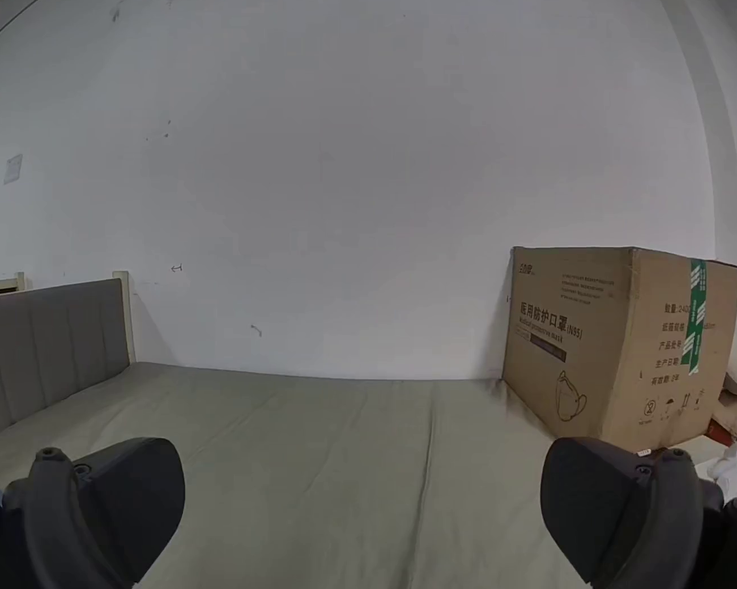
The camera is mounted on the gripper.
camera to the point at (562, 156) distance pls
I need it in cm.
Approximately 104.4 centimetres
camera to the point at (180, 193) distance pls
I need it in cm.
Approximately 106.2 centimetres
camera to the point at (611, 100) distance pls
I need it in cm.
Approximately 99.0 centimetres
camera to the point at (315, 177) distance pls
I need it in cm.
Approximately 106.4 centimetres
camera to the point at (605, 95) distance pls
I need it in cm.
Approximately 98.8 centimetres
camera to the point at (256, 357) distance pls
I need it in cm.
Approximately 113.9 centimetres
